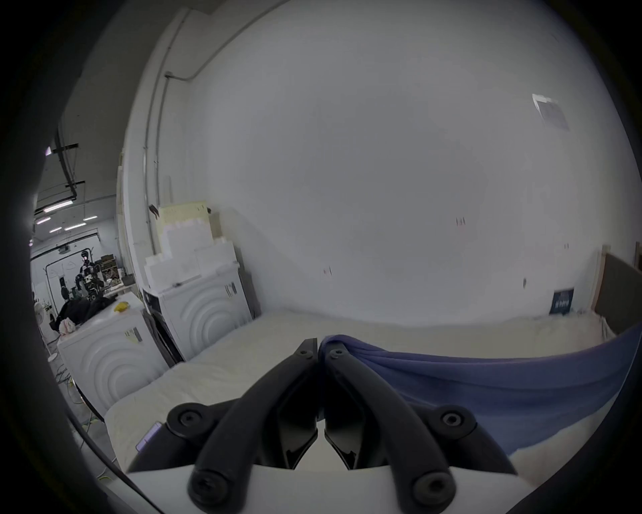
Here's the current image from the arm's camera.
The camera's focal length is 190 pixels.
(1) What's the depth of the spot at (x=354, y=258) in this frame?
Solution: 88.7 centimetres
(2) How far does the camera sit from the spot at (x=266, y=274)?
Solution: 122.1 centimetres
(3) How far does the spot at (x=259, y=134) sit from the spot at (x=216, y=284)?
Solution: 95.3 centimetres
(4) What is the direct line distance between the spot at (x=354, y=258) and the spot at (x=390, y=150)?
Solution: 51.6 centimetres
(5) Which of these two is further from the camera: the spot at (x=484, y=229), the spot at (x=216, y=284)?
Solution: The spot at (x=216, y=284)
